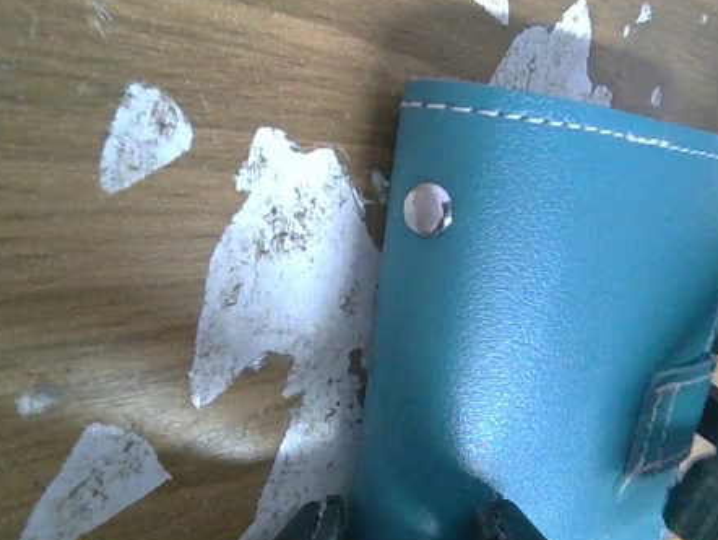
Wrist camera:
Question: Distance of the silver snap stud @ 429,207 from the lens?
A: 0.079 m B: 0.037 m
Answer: A

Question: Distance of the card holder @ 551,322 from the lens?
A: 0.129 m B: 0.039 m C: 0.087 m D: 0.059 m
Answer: C

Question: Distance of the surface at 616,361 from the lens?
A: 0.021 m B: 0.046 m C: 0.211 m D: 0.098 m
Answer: D

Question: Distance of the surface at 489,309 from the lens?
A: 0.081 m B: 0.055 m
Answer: A

